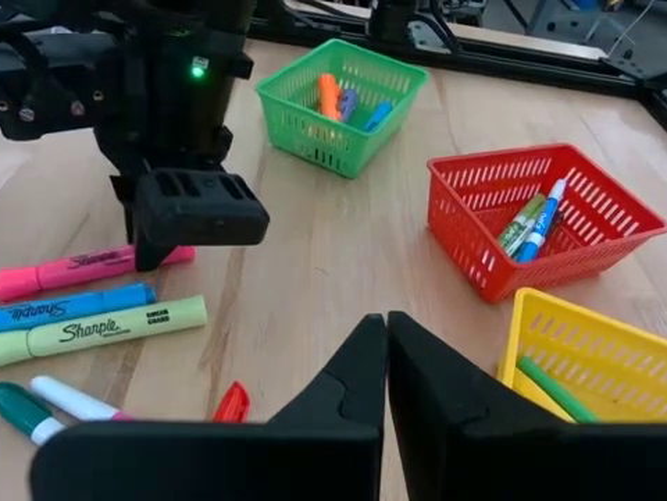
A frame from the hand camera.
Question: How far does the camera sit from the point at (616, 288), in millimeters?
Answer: Depth: 351 mm.

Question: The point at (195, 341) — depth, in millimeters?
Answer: Depth: 269 mm.

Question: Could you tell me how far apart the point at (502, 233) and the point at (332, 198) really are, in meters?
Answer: Roughly 0.142 m in a straight line.

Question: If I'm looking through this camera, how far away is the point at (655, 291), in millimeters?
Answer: Roughly 357 mm from the viewpoint.

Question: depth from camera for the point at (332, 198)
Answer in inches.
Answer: 14.9 in.

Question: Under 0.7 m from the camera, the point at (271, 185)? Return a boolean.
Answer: True

